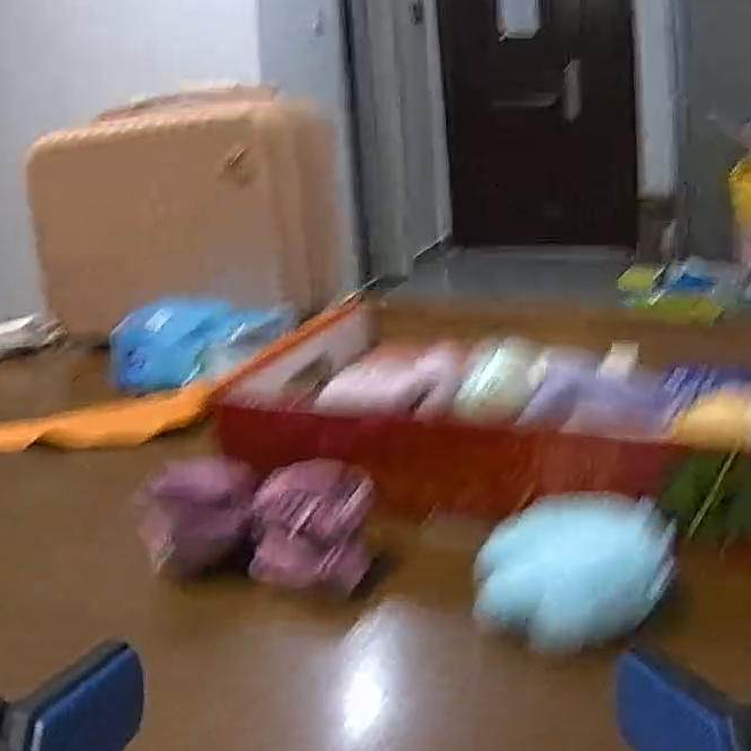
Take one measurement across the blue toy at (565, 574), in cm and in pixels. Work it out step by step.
Real size: about 9.4 cm
Edges: (473, 574), (676, 574)
Size in pixels = 676 - 473 = 203 px
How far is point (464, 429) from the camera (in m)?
0.419
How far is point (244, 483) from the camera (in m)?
0.431
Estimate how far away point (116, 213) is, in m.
0.779
